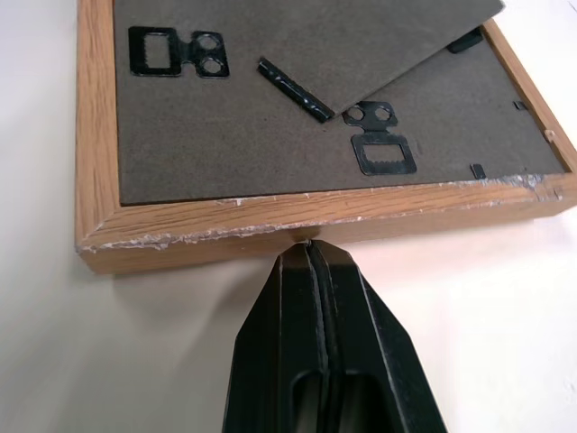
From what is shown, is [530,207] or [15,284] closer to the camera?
[15,284]

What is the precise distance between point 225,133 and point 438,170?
2.70 inches

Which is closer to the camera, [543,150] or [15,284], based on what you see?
[15,284]

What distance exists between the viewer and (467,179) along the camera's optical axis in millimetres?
118

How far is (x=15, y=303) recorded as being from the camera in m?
0.09

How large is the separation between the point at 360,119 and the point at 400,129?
0.01 metres

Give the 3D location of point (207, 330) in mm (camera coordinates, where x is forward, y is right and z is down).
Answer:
(97, -21, 31)

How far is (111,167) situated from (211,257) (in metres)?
0.03

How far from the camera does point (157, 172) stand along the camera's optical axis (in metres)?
0.09

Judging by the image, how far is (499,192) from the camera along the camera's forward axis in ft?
0.40

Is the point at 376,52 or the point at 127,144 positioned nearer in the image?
the point at 127,144

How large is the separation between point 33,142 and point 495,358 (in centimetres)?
16.0

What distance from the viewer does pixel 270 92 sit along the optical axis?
11.3cm

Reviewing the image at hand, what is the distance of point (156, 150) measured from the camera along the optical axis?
9.0 cm

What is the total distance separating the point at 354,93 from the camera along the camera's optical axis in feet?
0.39

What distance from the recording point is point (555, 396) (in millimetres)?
112

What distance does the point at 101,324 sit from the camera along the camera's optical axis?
92 millimetres

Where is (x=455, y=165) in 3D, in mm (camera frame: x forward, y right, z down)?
(119, 58, -17)

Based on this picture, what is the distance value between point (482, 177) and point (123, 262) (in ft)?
0.38

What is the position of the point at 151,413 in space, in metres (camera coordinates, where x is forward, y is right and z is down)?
(0.086, -0.032, 0.048)

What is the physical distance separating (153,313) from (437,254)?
0.10m
